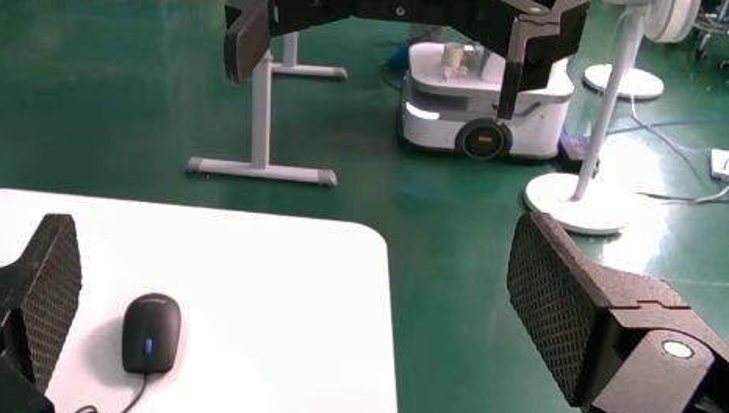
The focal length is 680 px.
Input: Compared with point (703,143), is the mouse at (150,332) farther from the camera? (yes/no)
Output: No
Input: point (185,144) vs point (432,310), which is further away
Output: Point (185,144)
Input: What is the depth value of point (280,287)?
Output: 0.83 m
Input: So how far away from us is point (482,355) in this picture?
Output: 2.05 m
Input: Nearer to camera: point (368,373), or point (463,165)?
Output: Point (368,373)
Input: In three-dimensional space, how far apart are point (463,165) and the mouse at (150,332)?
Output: 2.38 m
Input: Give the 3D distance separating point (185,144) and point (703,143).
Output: 2.19 m
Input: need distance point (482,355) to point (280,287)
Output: 1.33 m
